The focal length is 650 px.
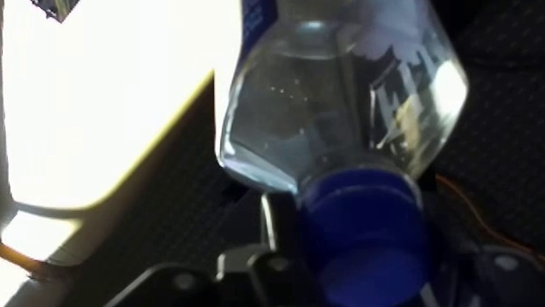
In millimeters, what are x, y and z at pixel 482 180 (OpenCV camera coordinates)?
(401, 52, 1260)

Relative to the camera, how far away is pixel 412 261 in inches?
5.94

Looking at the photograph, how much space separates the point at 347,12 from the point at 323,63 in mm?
17

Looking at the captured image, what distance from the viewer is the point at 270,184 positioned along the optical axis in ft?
0.62

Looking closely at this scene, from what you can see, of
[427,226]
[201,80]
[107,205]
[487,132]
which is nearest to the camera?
[427,226]

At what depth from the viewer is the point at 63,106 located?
63.1cm

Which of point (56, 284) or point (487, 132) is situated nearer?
point (56, 284)

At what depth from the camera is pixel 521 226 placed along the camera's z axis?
4.367 ft

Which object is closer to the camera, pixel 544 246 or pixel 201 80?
pixel 201 80

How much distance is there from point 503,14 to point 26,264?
2.641 ft

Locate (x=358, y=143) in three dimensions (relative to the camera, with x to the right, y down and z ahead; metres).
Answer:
(0.023, -0.003, 0.176)

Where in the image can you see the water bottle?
(331, 52)

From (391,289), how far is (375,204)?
0.02 metres

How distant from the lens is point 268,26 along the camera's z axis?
7.25 inches

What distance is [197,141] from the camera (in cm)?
122.6

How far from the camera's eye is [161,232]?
1387 mm

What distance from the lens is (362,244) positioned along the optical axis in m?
0.15

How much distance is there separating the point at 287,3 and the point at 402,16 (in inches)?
1.29
